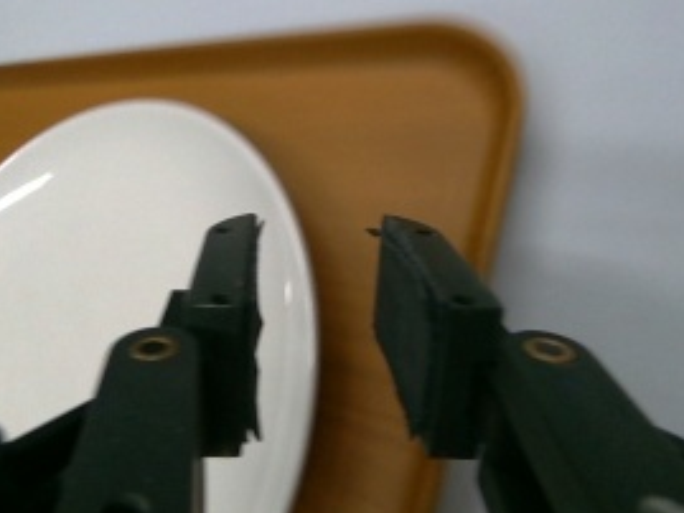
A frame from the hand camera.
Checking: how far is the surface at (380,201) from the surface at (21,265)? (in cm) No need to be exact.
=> Around 14 cm.
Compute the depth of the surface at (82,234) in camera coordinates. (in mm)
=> Its depth is about 195 mm.
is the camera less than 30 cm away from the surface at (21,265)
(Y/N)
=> Y
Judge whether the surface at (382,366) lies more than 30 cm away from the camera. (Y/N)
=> N
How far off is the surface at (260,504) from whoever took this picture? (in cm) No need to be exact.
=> Close to 13 cm.
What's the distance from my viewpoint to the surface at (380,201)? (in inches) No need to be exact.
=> The camera is 6 in from the surface at (380,201).
